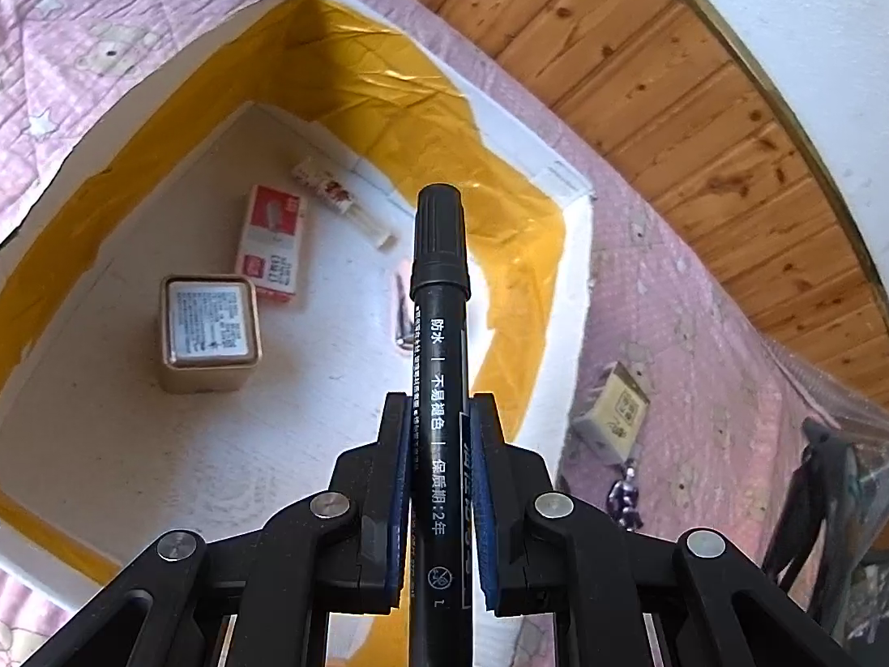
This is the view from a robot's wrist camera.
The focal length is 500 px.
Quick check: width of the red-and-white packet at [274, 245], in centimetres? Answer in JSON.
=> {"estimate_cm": 3.7}
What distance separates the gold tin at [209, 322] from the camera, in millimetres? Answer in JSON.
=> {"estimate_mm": 213}
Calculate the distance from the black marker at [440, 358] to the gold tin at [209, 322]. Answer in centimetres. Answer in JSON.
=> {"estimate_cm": 14.0}
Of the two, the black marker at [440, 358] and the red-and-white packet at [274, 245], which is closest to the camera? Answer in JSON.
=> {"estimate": "black marker"}
